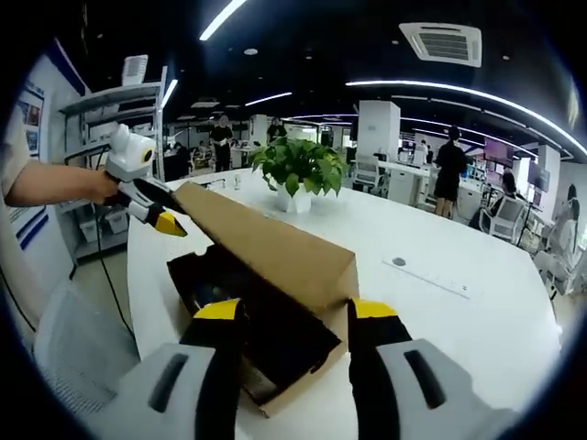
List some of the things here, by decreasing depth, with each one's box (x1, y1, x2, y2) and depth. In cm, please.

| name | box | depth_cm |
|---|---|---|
| white mesh chair | [353, 155, 384, 193] | 318.0 |
| white desk | [378, 160, 430, 178] | 290.9 |
| green potted plant | [252, 138, 346, 213] | 65.9 |

